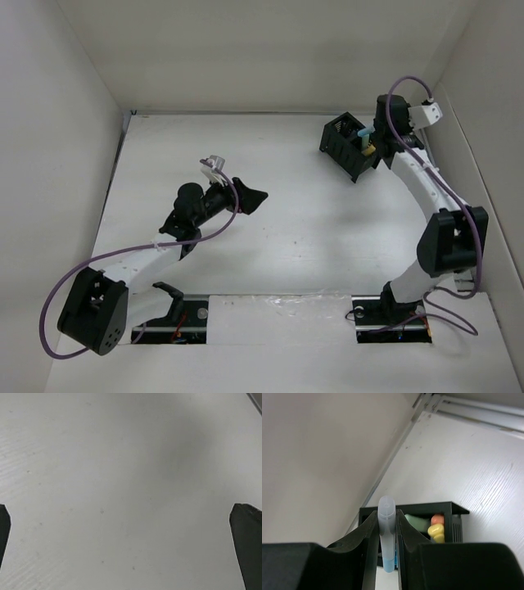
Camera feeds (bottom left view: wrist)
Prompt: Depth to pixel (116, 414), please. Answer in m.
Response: It's 0.446 m away.

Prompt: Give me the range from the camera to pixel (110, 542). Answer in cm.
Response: Roughly 36.7 cm from the viewpoint.

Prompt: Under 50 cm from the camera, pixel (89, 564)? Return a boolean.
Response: True

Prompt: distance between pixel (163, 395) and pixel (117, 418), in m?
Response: Best guess: 0.111 m.

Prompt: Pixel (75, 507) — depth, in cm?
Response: That's 35.9 cm.

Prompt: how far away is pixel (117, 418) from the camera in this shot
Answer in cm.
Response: 44.4 cm from the camera.

